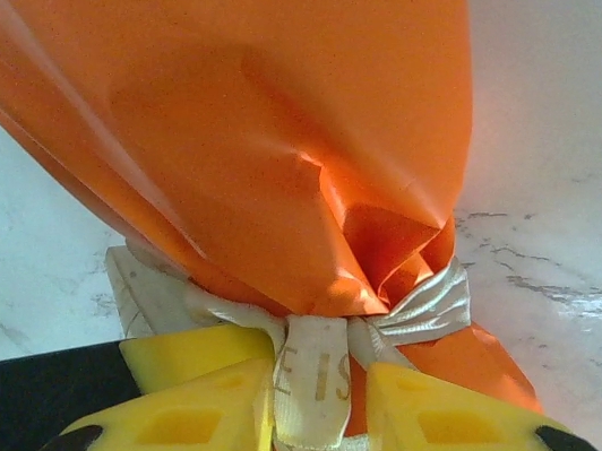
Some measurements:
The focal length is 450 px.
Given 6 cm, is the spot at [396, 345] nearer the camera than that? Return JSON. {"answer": false}
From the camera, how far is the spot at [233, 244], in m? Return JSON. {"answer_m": 0.092}
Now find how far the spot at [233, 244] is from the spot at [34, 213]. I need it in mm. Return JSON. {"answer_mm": 222}
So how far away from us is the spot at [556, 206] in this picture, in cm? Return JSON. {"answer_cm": 10.8}
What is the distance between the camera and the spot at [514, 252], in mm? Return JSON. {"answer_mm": 118}
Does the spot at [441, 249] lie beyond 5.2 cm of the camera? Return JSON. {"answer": true}
